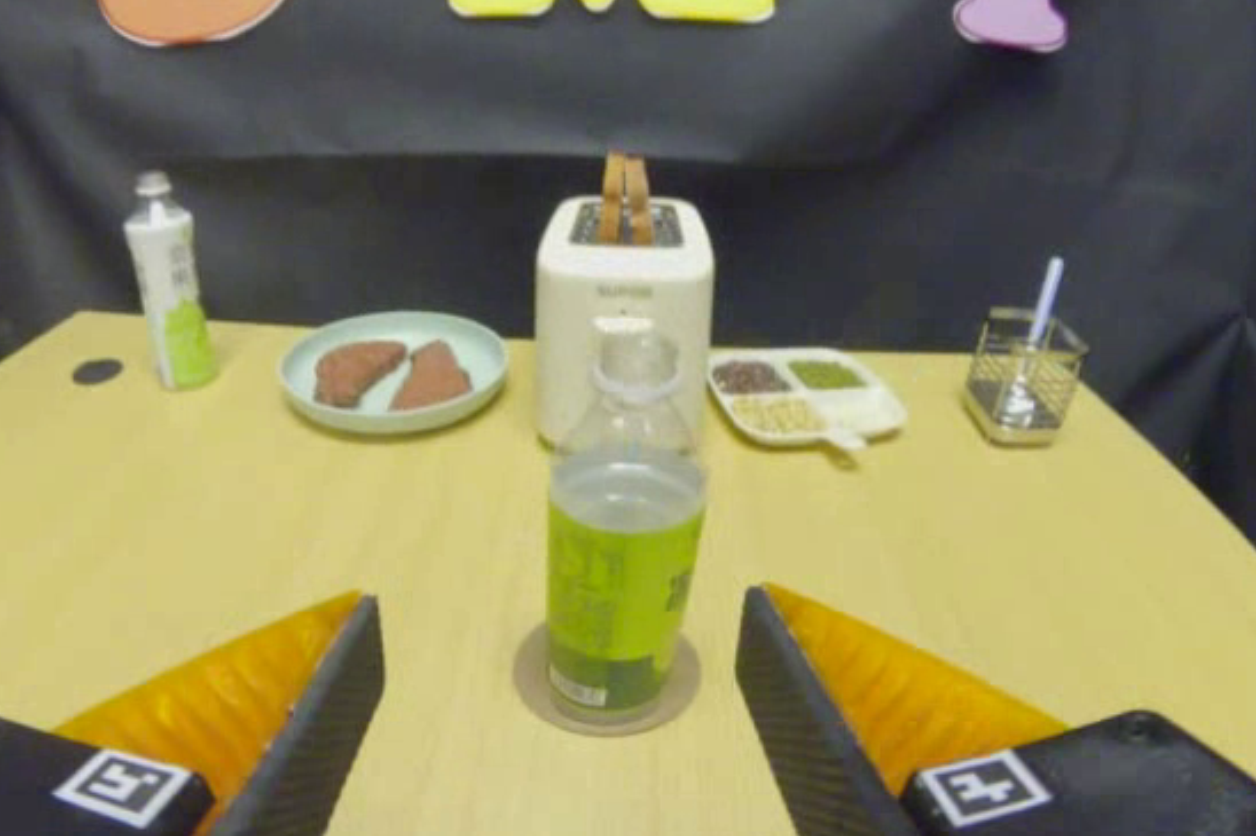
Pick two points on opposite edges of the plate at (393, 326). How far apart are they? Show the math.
Real span ≈ 19.1 cm
Opposite edges: (280, 373), (503, 373)
Apparent span = 503 − 280 = 223 px
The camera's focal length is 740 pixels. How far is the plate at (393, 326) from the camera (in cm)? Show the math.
Depth = focal length × real span / apparent span = 740 × 19.1 / 223 = 63.4 cm
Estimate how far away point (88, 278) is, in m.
0.791
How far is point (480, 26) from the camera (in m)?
0.701
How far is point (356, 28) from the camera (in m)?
0.701
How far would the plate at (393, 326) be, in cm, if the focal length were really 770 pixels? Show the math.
Depth = focal length × real span / apparent span = 770 × 19.1 / 223 = 66.0 cm
